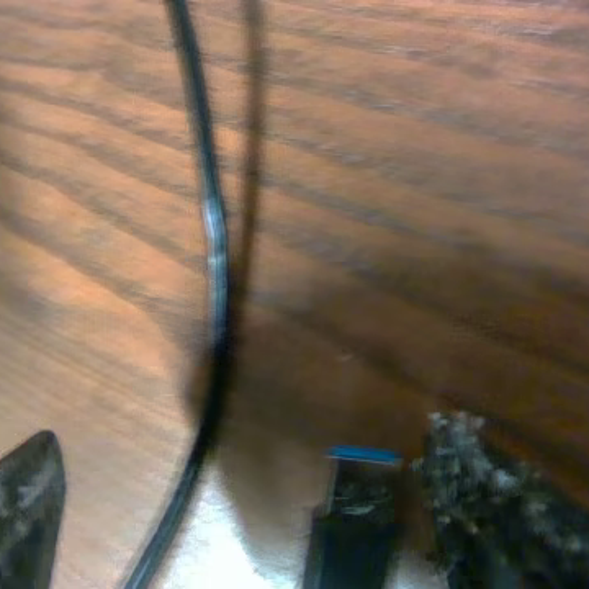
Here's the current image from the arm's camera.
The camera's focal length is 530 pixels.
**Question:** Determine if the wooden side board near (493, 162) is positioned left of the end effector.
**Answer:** no

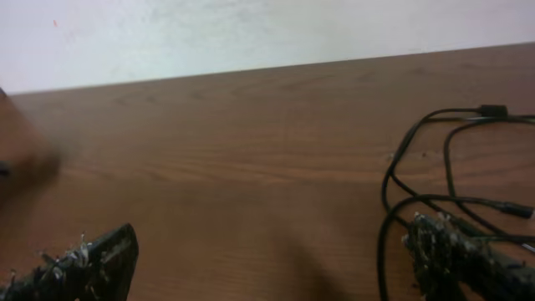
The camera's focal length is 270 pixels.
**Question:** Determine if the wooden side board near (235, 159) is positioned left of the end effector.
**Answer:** yes

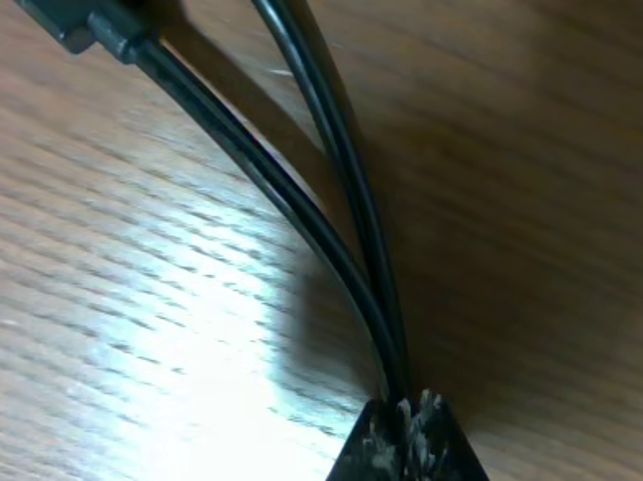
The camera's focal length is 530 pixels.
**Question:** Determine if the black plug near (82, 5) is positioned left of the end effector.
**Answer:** yes

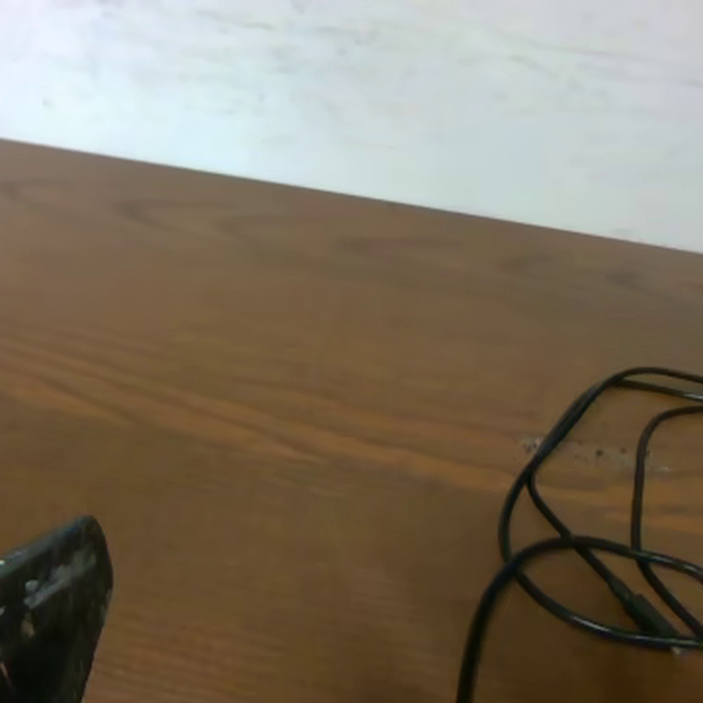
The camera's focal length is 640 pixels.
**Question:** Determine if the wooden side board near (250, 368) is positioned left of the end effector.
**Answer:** yes

